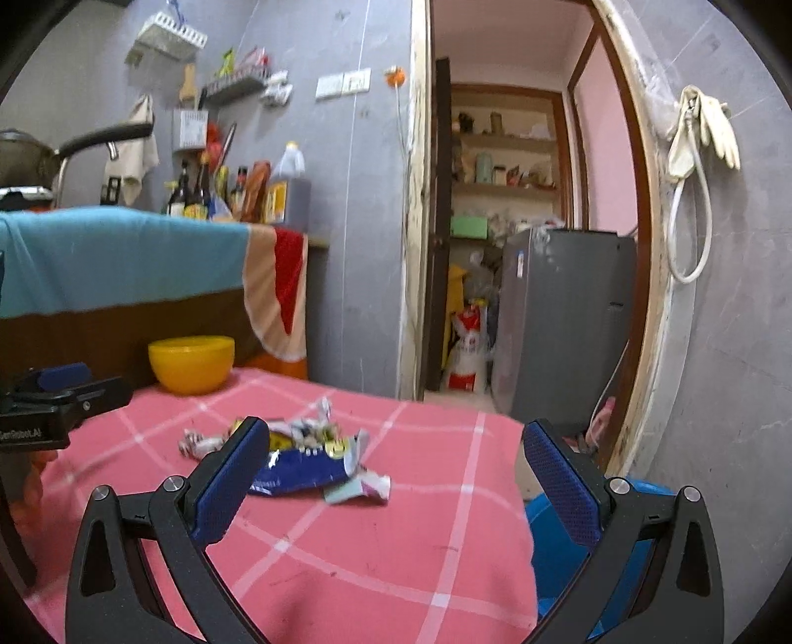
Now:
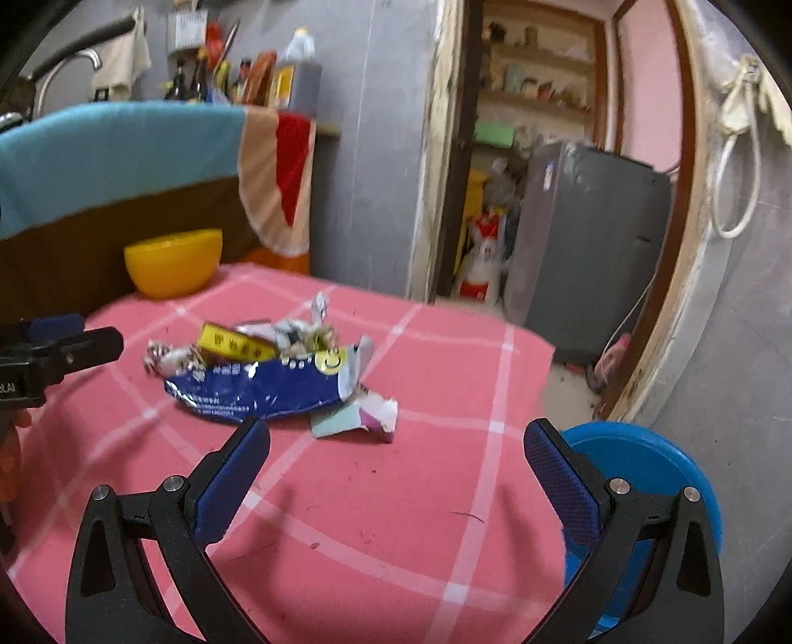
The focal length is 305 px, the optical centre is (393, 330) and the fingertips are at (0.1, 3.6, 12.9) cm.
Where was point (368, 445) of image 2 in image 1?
[369, 507]
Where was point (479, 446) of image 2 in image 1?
[453, 503]
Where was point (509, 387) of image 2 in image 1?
[479, 459]
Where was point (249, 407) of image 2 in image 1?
[274, 482]
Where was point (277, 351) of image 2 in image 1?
[293, 442]
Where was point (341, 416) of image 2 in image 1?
[347, 487]
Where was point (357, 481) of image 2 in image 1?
[362, 531]
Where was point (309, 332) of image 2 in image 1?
[319, 428]
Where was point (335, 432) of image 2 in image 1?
[343, 499]
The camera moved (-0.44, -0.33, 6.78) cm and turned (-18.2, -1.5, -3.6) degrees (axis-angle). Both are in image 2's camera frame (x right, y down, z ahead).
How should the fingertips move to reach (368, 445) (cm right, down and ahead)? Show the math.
Same point in image 1: (369, 507)
Lens distortion: too large to triangulate
Depth ≈ 16.9 cm
Right of the camera ≈ -1.5 cm
Down from the camera ≈ 6.7 cm
From the fingertips = (right, down, depth) - fingertips = (-1.5, 6.7, 16.9) - (0.1, 3.6, 12.9) = (-1.6, 3.1, 4.0) cm
Would closing now pinch that exact spot? no
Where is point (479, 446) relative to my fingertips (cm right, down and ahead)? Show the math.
Same point in image 1: (453, 503)
Lens distortion: too large to triangulate
Depth ≈ 16.2 cm
Right of the camera ≈ 5.0 cm
Down from the camera ≈ 6.7 cm
From the fingertips = (right, down, depth) - fingertips = (5.0, 6.7, 16.2) - (0.1, 3.6, 12.9) = (4.9, 3.1, 3.3) cm
Would closing now pinch that exact spot? no
